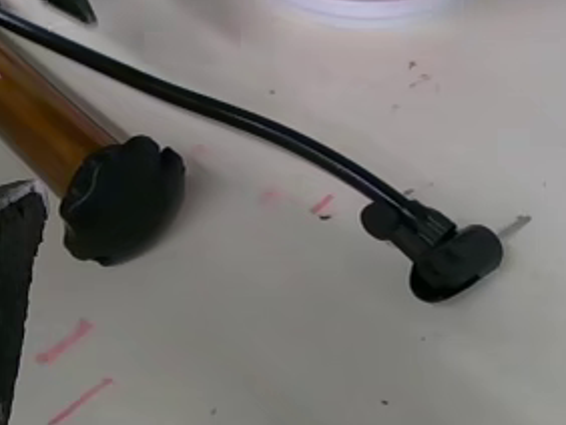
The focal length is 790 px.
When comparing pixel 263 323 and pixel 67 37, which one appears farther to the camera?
pixel 67 37

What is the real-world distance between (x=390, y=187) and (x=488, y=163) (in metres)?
0.046

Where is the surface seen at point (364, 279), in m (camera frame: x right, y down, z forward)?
(0.026, 0.022, 0.263)

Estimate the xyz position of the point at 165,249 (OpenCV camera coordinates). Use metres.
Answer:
(-0.041, 0.013, 0.272)

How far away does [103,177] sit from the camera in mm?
241

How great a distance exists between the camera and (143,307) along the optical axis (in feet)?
0.842

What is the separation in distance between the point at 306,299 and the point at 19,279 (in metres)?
0.172

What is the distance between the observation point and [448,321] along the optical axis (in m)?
0.253

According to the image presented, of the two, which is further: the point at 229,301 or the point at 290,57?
the point at 290,57

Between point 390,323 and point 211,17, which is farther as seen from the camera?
point 211,17

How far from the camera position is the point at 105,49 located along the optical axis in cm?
34.1

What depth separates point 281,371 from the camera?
0.243 metres

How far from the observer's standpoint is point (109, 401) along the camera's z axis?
23.7 cm

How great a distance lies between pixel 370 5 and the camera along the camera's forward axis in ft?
1.131

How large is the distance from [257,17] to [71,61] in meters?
0.087

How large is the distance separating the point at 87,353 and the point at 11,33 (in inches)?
6.83

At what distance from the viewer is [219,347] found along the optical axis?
248 mm

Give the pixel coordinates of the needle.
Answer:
(514,225)
